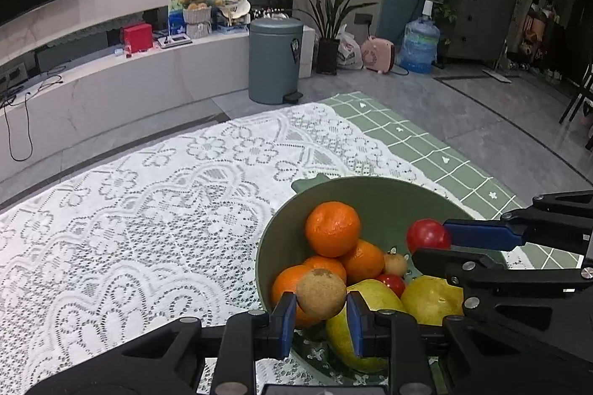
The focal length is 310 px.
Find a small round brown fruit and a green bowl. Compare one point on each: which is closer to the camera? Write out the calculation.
Small round brown fruit: at (321, 290), depth ≈ 15.0 cm
Green bowl: at (387, 204), depth ≈ 29.3 cm
Depths: 15.0 < 29.3
Answer: small round brown fruit
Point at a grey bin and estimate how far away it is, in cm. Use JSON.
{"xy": [275, 39], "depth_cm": 118.8}
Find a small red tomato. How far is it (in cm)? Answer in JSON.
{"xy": [427, 233], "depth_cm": 19.2}
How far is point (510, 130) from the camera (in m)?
1.658
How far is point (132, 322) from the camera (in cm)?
23.6
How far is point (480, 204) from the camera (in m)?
0.406
